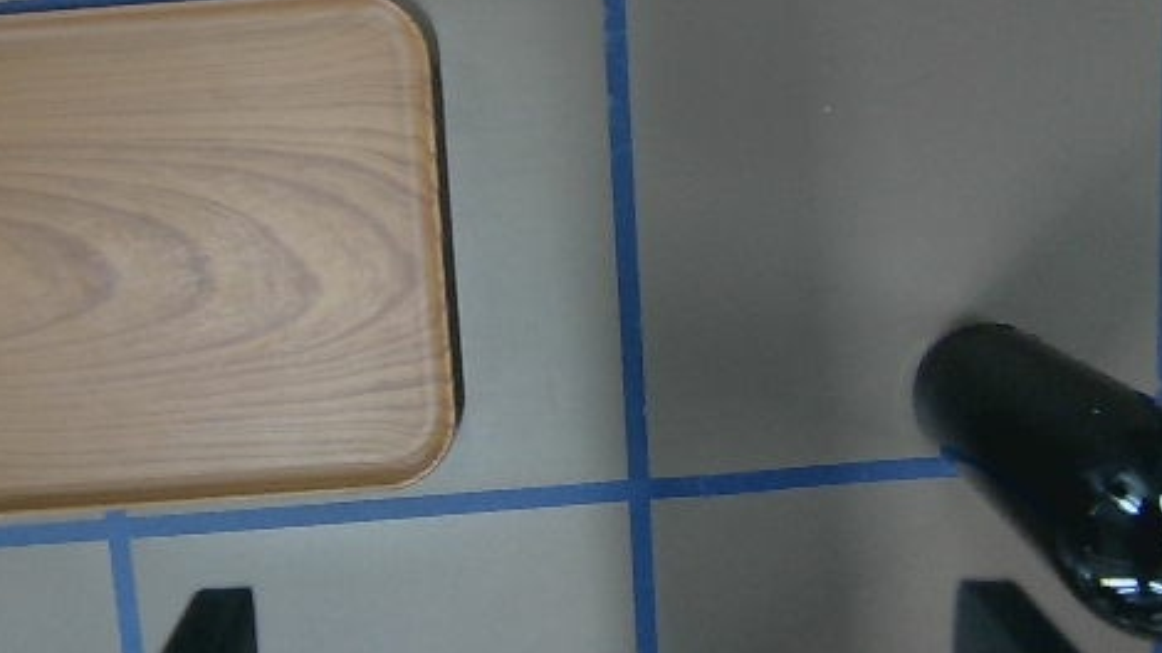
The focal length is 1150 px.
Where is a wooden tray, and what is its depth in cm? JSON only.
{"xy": [102, 258], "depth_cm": 51.5}
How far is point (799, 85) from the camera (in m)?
0.503
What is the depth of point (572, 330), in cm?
51.9
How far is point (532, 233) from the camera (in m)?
0.513
